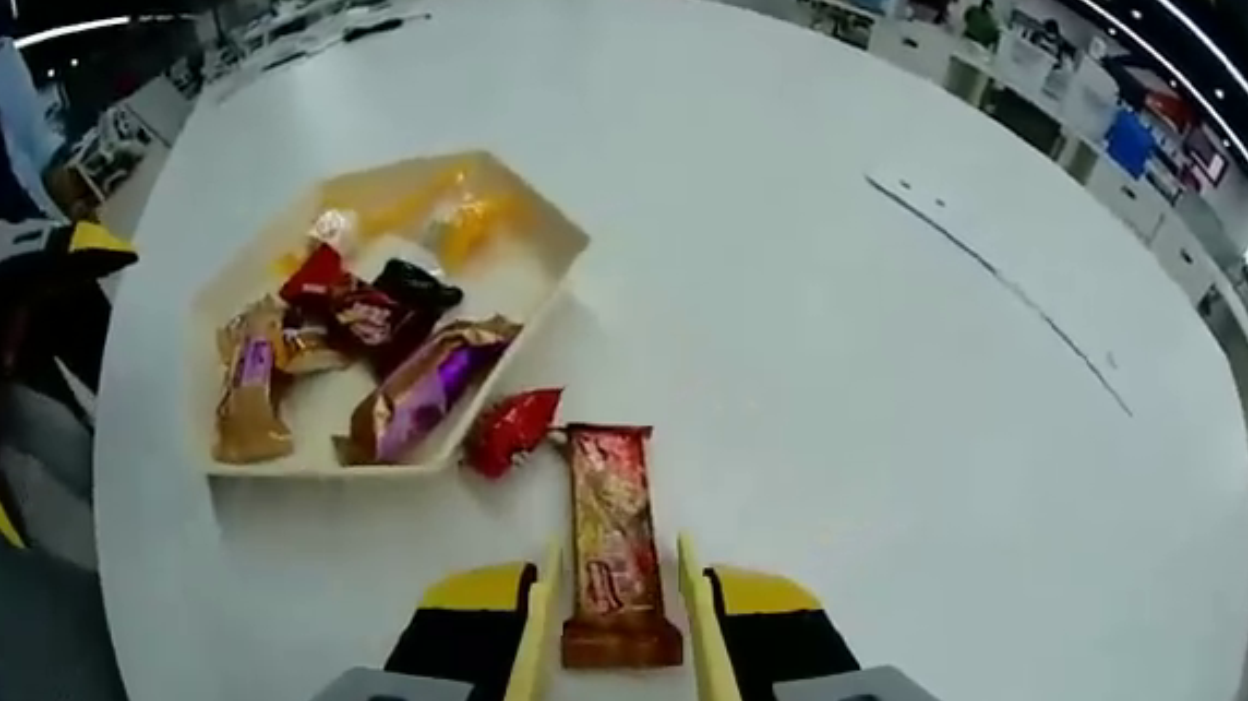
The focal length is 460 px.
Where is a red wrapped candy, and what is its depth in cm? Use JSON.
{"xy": [509, 426], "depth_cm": 15.4}
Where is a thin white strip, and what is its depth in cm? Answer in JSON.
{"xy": [1004, 284], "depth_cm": 24.7}
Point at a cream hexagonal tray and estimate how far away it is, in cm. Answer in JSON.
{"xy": [544, 232], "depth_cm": 21.0}
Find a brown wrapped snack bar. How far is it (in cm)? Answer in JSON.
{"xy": [616, 538], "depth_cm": 14.4}
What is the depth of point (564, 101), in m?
0.365
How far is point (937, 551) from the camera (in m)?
0.142
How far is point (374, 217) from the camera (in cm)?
23.5
